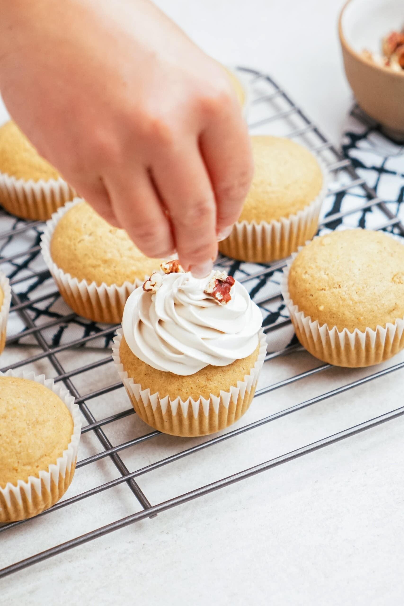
how far the pleated cupcake wrapper @ <191, 408> from the cupcake @ <190, 351>
In centimetres, please. -> 2.6cm
How far from the camera would you say the golden cupcake top @ <97, 250> is in centimetres? -> 52.5cm
how far apart the golden cupcake top @ <97, 250> and the white frosting swirl @ <190, 325>
In centimetres, please. -> 8.8cm
